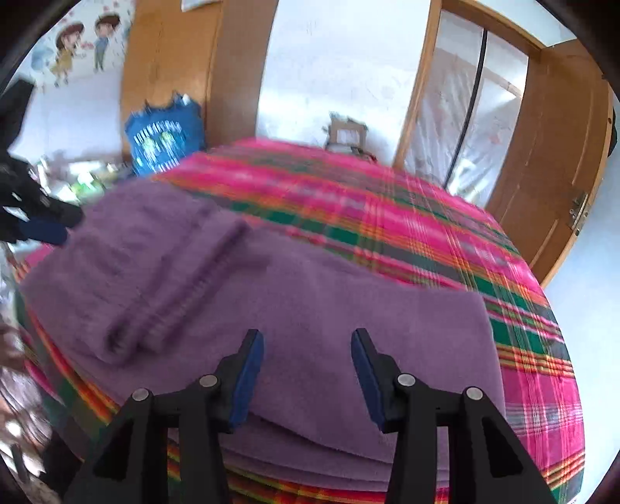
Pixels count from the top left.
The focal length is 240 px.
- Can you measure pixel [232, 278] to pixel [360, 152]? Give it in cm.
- 132.7 cm
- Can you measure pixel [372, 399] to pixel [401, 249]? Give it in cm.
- 22.9 cm
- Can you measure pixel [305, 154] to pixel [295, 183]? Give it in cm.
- 22.7 cm
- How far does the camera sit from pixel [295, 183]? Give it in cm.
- 37.2 cm
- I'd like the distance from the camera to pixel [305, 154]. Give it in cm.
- 54.2 cm
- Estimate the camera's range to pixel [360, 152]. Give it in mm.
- 1237 mm
